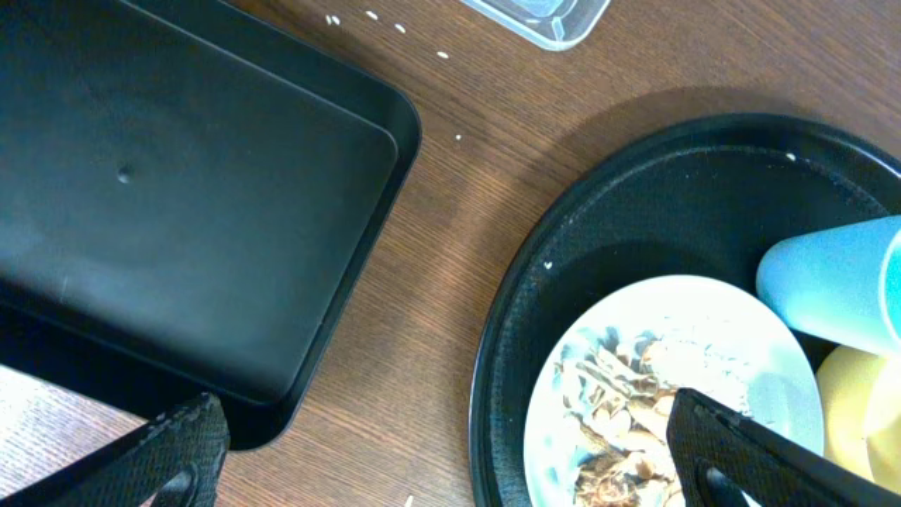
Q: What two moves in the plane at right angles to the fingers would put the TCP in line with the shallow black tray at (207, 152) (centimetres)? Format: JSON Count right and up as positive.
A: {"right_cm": -13.1, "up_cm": 1.3}
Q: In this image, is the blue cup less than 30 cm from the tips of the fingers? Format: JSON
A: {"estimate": true}
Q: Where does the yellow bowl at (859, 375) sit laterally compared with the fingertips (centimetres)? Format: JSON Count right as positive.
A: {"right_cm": 23.5}
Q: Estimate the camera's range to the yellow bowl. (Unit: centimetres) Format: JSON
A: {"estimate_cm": 26.0}
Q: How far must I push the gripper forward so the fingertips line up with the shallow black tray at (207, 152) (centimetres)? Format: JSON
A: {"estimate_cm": 17.3}
